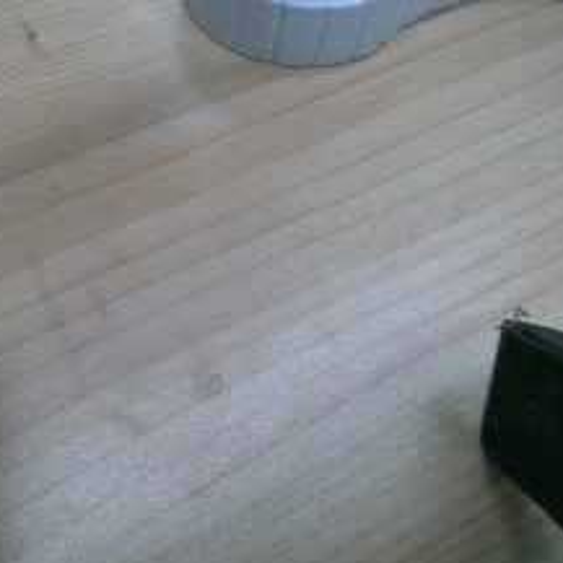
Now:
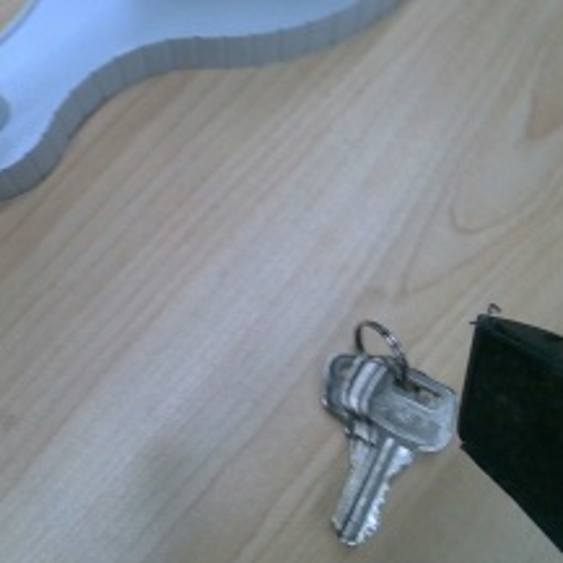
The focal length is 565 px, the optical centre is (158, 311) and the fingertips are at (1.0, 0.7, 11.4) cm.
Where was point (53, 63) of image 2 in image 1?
out of view
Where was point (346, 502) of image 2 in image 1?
out of view
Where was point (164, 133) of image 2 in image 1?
[551, 70]
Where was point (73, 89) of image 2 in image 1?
out of view
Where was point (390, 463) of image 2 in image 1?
out of view
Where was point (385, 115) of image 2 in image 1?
out of view
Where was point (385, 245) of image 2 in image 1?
out of view
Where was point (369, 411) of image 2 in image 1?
out of view
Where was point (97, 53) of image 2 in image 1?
out of view
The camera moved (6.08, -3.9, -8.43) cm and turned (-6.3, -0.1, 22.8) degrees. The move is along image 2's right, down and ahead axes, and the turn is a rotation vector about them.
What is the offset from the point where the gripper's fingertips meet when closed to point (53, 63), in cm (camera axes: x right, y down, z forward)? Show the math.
In image 1: out of view, so can't triangulate
Estimated depth ~ 21.3 cm
Right of the camera = (x - centre x) * depth / focal length = (53 - 158) * 21.3 / 565 = -4.0 cm
Down from the camera = (y - centre y) * depth / focal length = (63 - 311) * 21.3 / 565 = -9.3 cm
Offset = (right, down, depth) - fingertips = (-4.0, -9.3, 21.3) - (1.0, 0.7, 11.4) = (-5.0, -10.0, 9.9) cm
Between the fingers? no
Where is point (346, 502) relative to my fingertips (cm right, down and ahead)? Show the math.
In image 1: out of view, so can't triangulate
Estimated depth ~ 15.5 cm
Right of the camera = (x - centre x) * depth / focal length = (346 - 158) * 15.5 / 565 = 5.2 cm
Down from the camera = (y - centre y) * depth / focal length = (502 - 311) * 15.5 / 565 = 5.2 cm
Offset = (right, down, depth) - fingertips = (5.2, 5.2, 15.5) - (1.0, 0.7, 11.4) = (4.2, 4.5, 4.1) cm
Between the fingers? no
